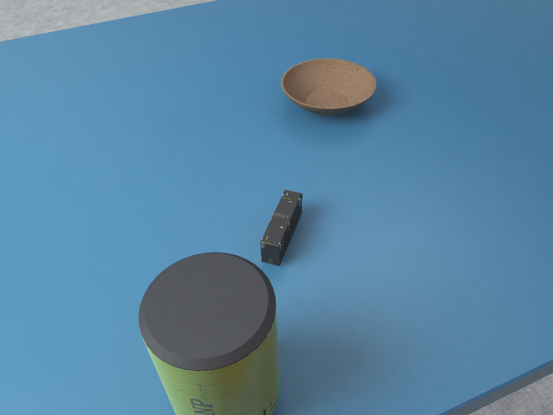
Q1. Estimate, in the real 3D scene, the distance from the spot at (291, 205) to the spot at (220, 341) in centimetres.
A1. 19.9

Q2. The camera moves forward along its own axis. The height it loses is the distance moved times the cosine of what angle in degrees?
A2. 45

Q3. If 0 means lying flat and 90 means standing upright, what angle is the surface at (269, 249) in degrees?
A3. 90

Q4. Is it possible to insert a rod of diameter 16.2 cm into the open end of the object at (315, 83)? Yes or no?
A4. no

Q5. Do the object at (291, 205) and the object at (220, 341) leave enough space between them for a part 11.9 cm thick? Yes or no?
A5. no

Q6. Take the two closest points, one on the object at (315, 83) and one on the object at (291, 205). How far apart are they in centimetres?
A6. 13.1

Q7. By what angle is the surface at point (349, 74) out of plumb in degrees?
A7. 44

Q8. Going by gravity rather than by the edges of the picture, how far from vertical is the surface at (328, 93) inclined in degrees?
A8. 88

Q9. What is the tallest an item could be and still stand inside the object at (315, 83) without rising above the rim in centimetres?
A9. 2.7

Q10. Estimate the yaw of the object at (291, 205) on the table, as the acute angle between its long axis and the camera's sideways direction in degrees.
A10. 71

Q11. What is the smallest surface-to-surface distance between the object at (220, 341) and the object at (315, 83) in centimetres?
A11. 27.3

